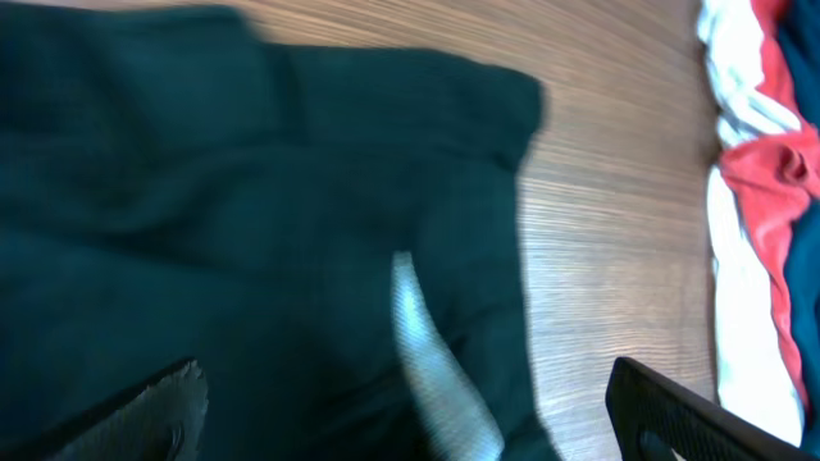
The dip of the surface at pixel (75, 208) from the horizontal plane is 0 degrees.
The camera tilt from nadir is 27 degrees.
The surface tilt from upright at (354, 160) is 90 degrees.
